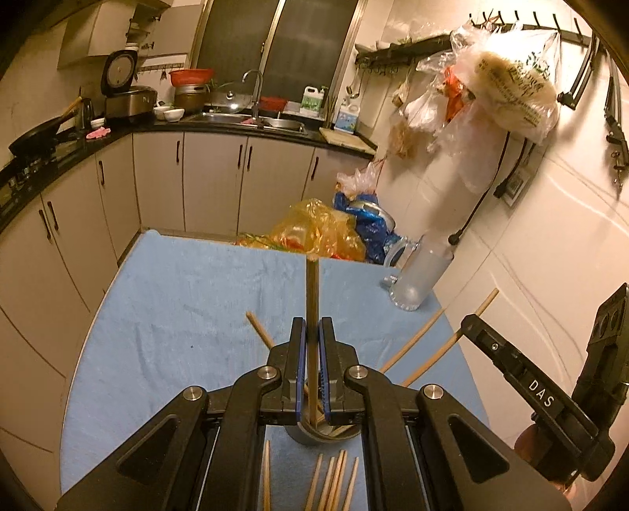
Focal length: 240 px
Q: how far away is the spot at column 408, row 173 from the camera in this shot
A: Depth: 93.5 centimeters.
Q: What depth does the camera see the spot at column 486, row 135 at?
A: It's about 44.3 centimeters away.
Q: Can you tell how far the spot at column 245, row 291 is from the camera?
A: Approximately 41.8 centimeters.
